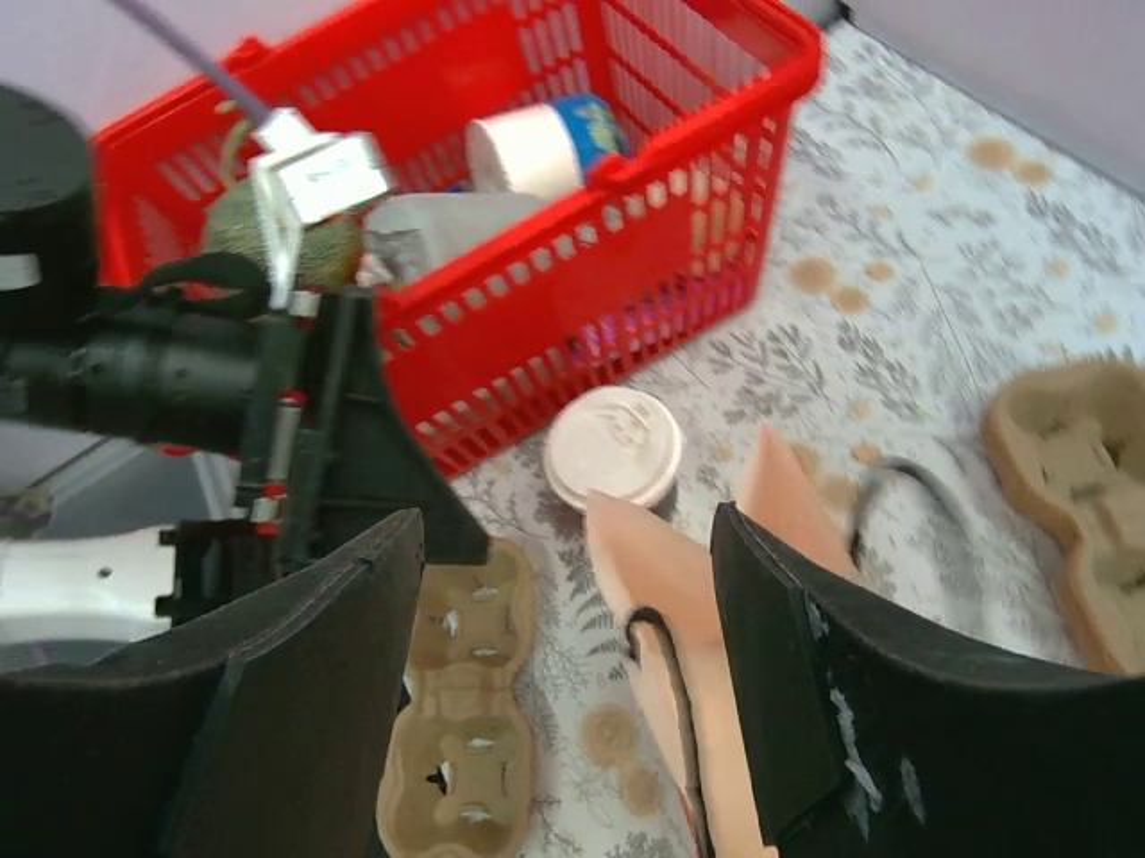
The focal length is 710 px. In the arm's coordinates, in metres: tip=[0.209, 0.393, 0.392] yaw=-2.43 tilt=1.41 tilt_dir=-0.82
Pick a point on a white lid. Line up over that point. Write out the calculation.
White lid: pixel (614, 442)
Spot straight below the gripper: (637, 643)
Gap right in the image ≈ -0.029 m
Gap up in the image ≈ 0.165 m
Image right, in the arm's axes = (cos(yaw), sin(yaw)) = (cos(-2.43), sin(-2.43)) = (-0.757, -0.653)
Image up, in the arm's axes = (-sin(yaw), cos(yaw)) = (0.653, -0.757)
Move = gap right * image right + gap up * image up = -0.029 * (-0.757, -0.653) + 0.165 * (0.653, -0.757) = (0.130, -0.106) m
Target = tip + move = (0.209, 0.393) + (0.130, -0.106) = (0.339, 0.287) m
Length of the move = sqrt(0.130^2 + (-0.106)^2) = 0.168 m
Lined up before moving (within 0.02 m)? 0.168 >= 0.02, so no
